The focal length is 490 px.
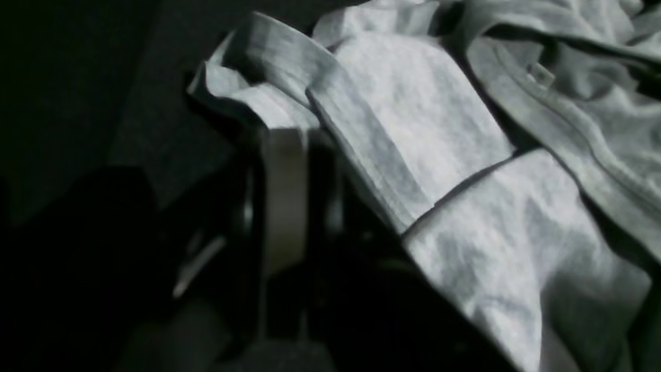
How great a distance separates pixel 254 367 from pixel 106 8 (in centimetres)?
18.3

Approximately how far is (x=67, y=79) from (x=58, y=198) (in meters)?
0.06

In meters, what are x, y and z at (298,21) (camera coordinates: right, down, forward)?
(-0.019, -0.091, 0.273)

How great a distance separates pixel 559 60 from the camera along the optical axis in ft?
0.86

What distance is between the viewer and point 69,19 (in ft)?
0.72

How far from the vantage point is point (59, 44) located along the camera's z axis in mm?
214

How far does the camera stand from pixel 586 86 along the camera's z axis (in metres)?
0.26

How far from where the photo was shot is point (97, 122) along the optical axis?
0.690ft

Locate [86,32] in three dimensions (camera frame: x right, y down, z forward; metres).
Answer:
(-0.115, -0.072, 0.222)

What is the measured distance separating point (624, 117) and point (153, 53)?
23.4 centimetres

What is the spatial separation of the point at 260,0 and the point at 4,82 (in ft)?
0.45

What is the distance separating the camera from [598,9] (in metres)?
0.27

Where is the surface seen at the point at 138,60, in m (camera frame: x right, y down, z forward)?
(-0.092, -0.060, 0.228)

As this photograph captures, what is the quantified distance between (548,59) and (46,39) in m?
0.25

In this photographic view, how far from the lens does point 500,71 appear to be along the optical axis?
25.7cm

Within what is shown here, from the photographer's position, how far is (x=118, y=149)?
0.21 meters

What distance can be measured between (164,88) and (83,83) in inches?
1.42

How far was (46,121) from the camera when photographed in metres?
0.20
